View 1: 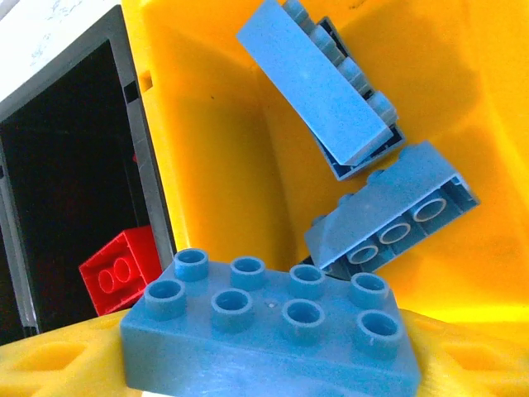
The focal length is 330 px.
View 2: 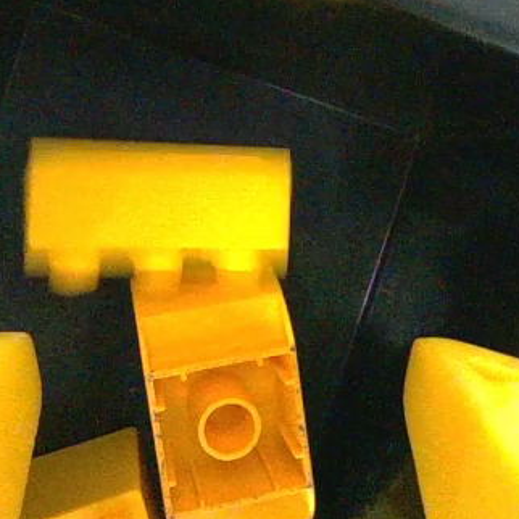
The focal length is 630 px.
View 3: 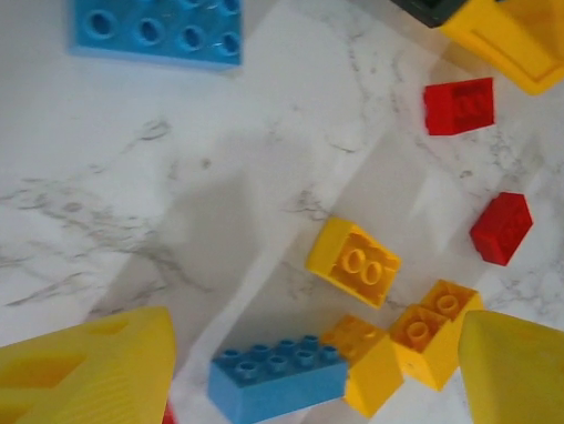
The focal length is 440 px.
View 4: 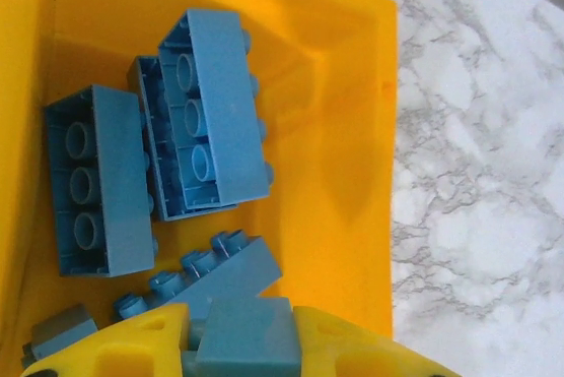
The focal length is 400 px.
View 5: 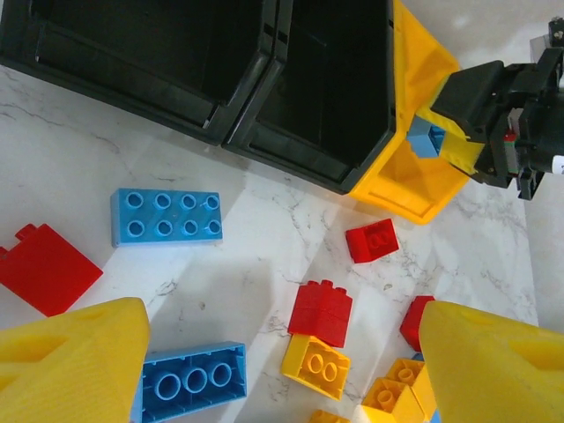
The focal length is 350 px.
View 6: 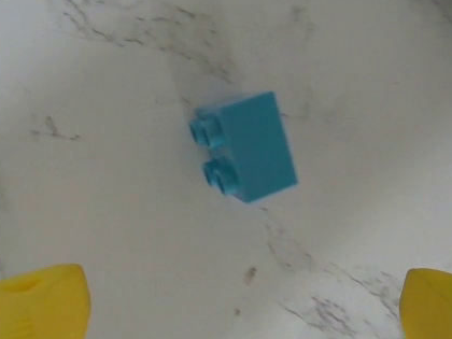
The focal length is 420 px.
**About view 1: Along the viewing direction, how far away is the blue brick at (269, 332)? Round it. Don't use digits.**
seven centimetres

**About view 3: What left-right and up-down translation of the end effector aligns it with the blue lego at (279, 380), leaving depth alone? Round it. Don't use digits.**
two centimetres left, ten centimetres down

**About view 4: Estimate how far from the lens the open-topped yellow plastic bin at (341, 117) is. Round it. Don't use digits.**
fifteen centimetres

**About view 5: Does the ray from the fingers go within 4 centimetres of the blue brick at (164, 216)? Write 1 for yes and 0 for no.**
0

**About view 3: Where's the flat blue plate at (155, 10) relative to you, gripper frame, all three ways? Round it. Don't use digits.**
six centimetres left, five centimetres up, ten centimetres forward

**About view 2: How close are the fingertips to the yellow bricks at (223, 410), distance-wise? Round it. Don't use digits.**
four centimetres

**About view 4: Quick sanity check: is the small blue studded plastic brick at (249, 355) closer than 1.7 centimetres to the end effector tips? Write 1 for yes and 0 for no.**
0

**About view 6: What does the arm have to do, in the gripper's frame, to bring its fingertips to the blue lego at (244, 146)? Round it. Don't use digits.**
zero centimetres left, one centimetre up, five centimetres forward

